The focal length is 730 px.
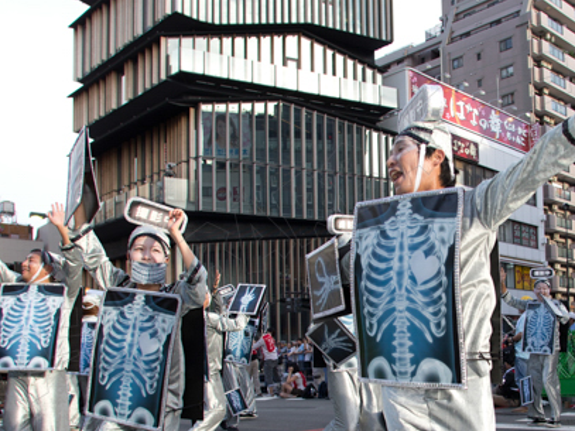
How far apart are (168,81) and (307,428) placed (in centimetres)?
3054

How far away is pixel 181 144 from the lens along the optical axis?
4045 centimetres

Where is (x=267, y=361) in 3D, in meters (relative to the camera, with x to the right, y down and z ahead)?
(-0.58, 4.47, 22.39)

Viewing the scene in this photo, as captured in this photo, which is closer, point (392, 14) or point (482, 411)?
point (482, 411)

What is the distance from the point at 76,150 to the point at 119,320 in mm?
1526

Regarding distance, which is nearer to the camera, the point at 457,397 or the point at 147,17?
the point at 457,397

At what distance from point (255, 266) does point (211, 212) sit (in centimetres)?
361

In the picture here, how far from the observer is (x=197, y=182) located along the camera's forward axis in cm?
3937

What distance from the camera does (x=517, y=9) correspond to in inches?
2693

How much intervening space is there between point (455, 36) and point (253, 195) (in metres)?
43.4

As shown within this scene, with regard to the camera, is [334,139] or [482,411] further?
[334,139]

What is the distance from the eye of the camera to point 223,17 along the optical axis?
41.3 meters

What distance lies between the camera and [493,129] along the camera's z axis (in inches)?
2128

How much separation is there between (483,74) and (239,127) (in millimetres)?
37918

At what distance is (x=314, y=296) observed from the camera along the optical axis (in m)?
6.16

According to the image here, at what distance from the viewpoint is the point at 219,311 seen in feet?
32.1

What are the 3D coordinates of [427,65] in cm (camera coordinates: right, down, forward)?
(1526, -1610, 7981)

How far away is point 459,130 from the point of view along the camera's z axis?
49.3 meters

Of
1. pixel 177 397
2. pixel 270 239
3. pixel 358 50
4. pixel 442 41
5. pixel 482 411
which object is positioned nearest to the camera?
pixel 482 411

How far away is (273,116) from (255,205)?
17.1ft

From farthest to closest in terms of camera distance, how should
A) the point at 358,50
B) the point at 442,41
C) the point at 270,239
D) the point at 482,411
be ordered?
1. the point at 442,41
2. the point at 358,50
3. the point at 270,239
4. the point at 482,411

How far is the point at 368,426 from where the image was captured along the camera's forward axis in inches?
218

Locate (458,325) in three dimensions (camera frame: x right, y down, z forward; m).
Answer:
(0.71, 0.46, 2.96)
